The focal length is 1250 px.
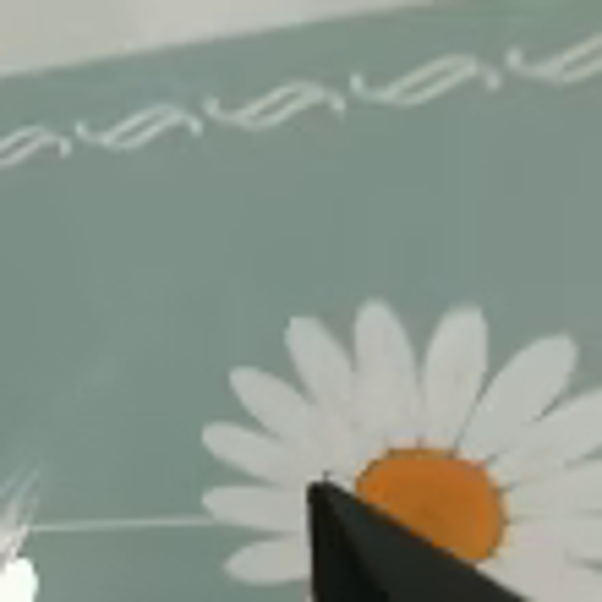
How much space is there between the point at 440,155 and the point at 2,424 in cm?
14.8

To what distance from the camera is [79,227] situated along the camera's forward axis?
0.328 m

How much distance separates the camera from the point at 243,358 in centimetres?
33.4

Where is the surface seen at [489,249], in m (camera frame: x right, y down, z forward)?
(0.045, -0.013, 0.311)

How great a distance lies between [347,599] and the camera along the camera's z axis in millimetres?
177

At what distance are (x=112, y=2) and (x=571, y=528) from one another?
0.177 m

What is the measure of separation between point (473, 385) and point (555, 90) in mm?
77

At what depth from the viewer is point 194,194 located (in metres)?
0.319

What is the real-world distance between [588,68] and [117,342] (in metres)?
0.139

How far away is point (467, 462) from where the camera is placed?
33.2 cm

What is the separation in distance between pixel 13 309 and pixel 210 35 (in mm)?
97

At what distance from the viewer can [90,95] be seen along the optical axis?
31.3cm

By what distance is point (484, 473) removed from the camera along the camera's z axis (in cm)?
33.2

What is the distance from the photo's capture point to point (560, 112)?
0.296 meters

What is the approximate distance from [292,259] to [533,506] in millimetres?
88

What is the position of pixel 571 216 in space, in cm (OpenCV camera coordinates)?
(6.3, -2.0, 30.4)

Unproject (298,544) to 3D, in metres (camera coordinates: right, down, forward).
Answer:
(-0.001, 0.067, 0.351)

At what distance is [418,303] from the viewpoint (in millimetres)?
319
